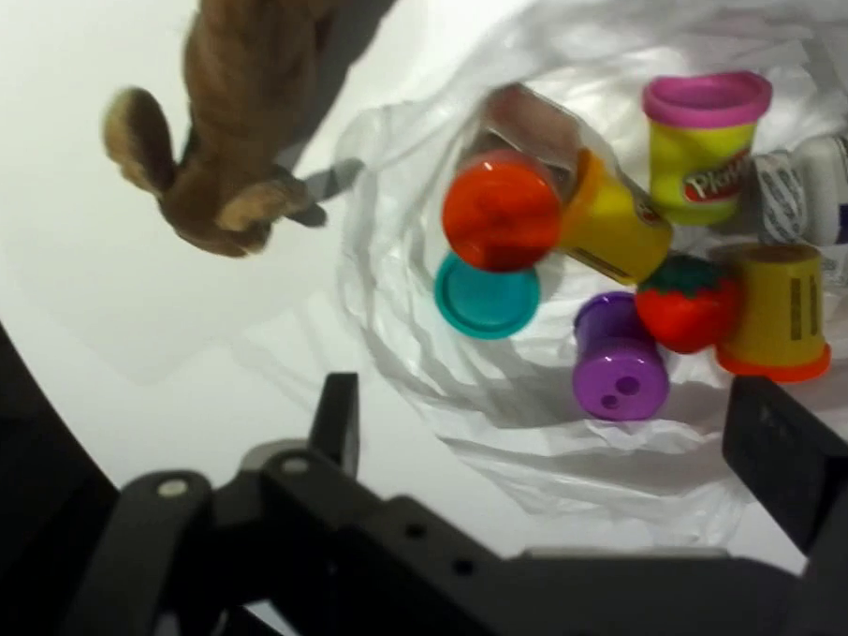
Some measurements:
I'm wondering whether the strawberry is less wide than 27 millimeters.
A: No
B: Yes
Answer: A: No
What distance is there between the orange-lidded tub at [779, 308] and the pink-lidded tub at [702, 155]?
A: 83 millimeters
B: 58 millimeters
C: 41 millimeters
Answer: A: 83 millimeters
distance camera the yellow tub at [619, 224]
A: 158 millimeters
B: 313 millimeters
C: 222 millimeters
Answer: B: 313 millimeters
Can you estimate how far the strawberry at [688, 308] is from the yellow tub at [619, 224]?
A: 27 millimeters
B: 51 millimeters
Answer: B: 51 millimeters
